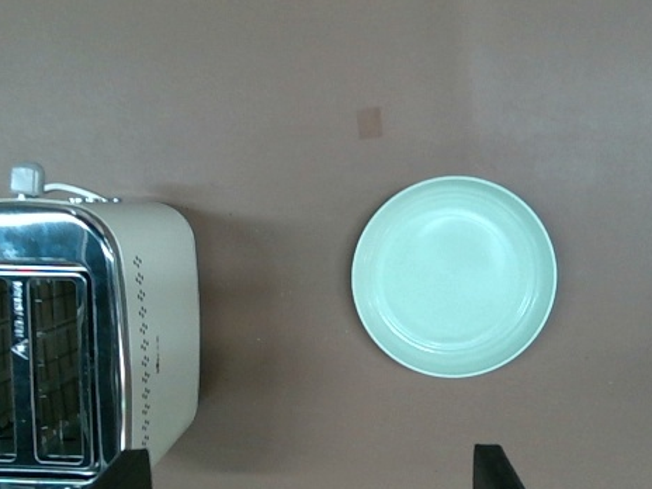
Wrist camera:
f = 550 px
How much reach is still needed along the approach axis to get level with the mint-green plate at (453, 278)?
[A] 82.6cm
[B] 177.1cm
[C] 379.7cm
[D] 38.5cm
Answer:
[D]
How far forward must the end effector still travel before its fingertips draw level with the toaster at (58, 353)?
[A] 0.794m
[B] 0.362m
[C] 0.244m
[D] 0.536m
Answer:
[C]
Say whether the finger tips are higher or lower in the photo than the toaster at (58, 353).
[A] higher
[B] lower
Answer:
[B]
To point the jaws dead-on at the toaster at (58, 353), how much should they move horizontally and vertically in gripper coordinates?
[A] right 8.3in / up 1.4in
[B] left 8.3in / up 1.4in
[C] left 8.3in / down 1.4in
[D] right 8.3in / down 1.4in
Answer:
[C]
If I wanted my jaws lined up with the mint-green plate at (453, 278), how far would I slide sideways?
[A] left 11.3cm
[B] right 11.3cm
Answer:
[B]
